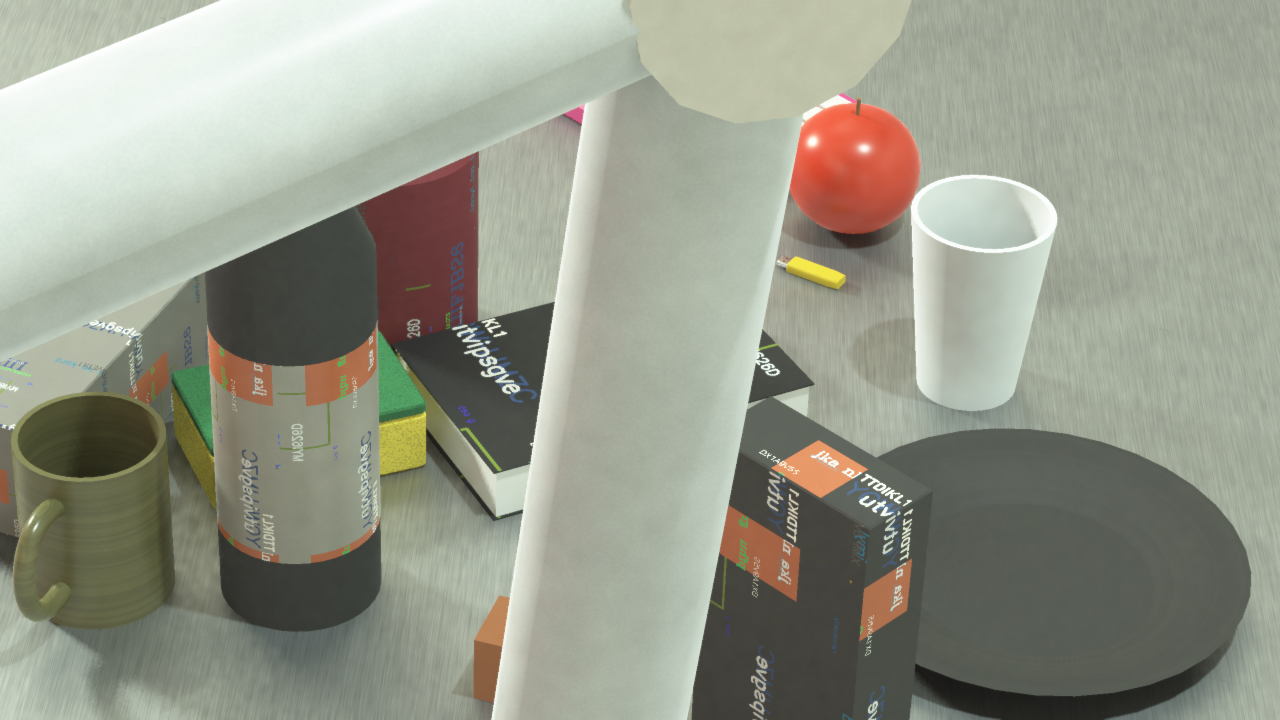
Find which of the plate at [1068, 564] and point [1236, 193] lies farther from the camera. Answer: point [1236, 193]
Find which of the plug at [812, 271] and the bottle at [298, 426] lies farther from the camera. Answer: plug
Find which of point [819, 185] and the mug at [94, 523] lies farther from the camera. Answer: point [819, 185]
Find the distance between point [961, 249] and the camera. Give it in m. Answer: 1.63
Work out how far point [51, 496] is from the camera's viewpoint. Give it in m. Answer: 1.49
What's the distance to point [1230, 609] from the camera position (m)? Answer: 1.54
